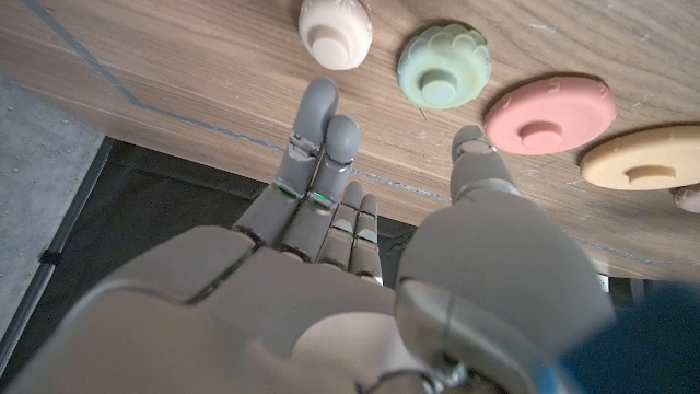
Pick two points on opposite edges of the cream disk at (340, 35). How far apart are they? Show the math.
Actual span ≈ 4.9 cm
Edges: (300, 35), (372, 35)
Span in pixels = 372 - 300 = 72 px
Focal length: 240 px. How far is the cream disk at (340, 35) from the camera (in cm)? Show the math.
Distance from the camera = focal length · actual span / span in pixels = 240 · 4.9 / 72 = 16.3 cm
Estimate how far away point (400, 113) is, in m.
0.249
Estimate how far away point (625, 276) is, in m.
0.696
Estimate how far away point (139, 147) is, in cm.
58.3
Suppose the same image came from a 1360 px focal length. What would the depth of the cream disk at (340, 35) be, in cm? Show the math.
Distance from the camera = focal length · actual span / span in pixels = 1360 · 4.9 / 72 = 92.6 cm
